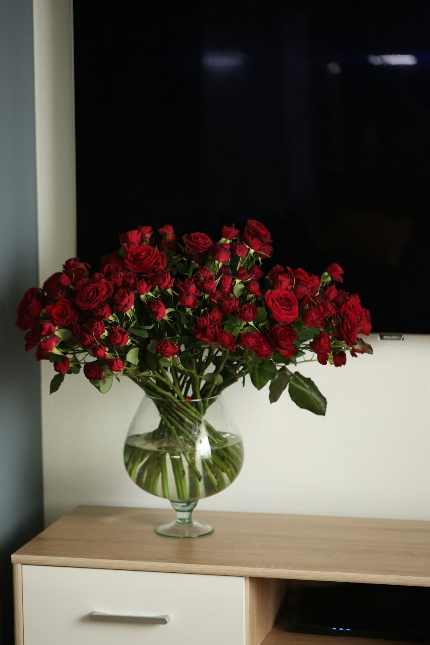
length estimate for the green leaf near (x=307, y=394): 8 centimeters.
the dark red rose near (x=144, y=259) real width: 6 centimeters.
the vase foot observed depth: 173 centimeters.
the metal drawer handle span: 12 centimeters.
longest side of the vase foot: 9 centimeters.
